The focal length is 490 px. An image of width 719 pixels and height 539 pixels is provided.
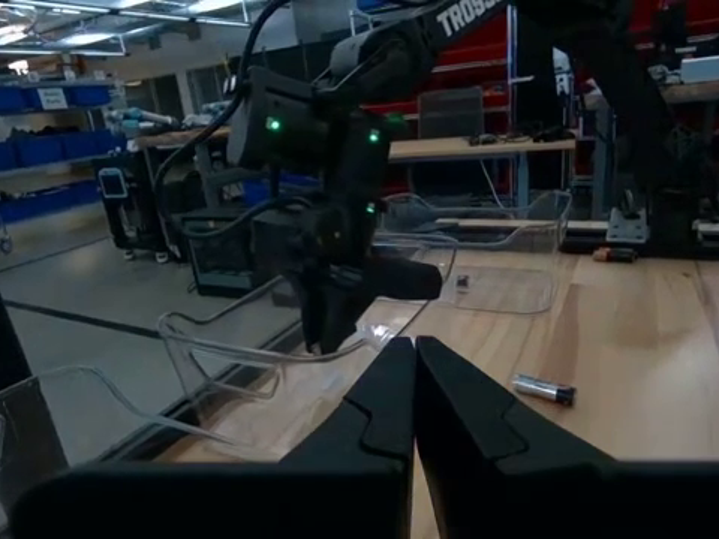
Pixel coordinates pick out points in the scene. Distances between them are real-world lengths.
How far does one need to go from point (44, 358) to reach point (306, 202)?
271.8cm

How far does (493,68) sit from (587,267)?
10.605 feet

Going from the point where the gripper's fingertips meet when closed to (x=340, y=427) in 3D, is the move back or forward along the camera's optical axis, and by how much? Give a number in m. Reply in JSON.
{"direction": "back", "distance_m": 0.044}

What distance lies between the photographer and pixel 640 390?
1.255ft

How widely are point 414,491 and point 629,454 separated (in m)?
0.147

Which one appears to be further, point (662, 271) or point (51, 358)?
point (51, 358)

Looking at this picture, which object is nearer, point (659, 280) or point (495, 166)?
point (659, 280)

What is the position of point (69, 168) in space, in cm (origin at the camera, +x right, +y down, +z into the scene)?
(-289.4, -101.0, 485.8)

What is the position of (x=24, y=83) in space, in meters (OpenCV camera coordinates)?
(-3.252, -1.812, 4.725)

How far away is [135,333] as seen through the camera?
2696mm

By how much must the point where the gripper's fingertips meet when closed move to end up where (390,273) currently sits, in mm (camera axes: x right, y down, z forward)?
(11, -17, 243)

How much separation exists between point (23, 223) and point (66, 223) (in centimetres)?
36.2

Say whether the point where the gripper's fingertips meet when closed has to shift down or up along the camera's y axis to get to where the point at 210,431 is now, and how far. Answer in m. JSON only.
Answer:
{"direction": "down", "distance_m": 0.111}

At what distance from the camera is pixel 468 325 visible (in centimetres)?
52.4

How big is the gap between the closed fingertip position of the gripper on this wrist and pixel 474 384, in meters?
0.031

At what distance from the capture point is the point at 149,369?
229.6 cm

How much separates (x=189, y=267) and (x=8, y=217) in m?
2.250

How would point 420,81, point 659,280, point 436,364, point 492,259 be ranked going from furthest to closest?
point 492,259 → point 659,280 → point 420,81 → point 436,364

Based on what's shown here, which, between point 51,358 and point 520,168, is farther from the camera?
point 520,168

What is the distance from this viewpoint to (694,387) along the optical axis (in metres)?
0.378

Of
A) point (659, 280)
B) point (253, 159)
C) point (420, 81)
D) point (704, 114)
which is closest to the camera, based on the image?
point (253, 159)

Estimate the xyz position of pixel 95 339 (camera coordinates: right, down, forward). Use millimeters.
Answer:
(-1464, 386, 2689)

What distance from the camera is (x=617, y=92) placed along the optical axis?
21.31 inches

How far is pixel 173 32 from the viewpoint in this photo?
5040 mm

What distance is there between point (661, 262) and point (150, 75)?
18.305 feet

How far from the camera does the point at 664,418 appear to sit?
0.349 meters

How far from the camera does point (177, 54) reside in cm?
508.9
